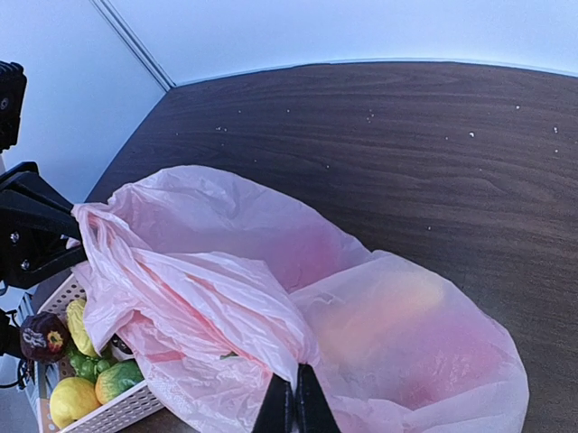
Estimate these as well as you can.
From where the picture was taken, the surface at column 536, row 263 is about 0.211 m away.
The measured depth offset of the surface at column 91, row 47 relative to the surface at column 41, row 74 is 0.091 m.
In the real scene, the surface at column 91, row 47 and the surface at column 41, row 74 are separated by 0.158 m, point to point.
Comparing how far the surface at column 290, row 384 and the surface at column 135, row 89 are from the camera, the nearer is the surface at column 290, row 384.
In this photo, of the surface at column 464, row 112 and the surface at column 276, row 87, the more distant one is the surface at column 276, row 87.
